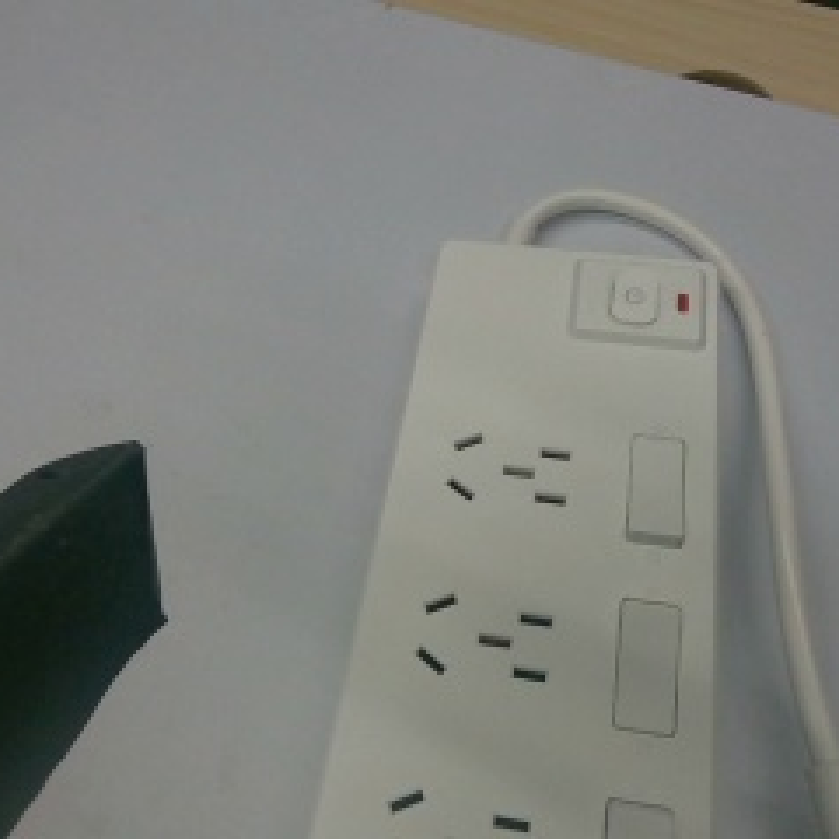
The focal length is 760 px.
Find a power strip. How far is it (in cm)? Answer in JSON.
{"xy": [526, 728], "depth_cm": 17.1}
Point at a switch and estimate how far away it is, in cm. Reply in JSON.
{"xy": [658, 452], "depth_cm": 20.0}
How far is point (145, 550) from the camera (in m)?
0.086
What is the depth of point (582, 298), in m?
0.223
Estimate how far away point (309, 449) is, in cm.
23.6
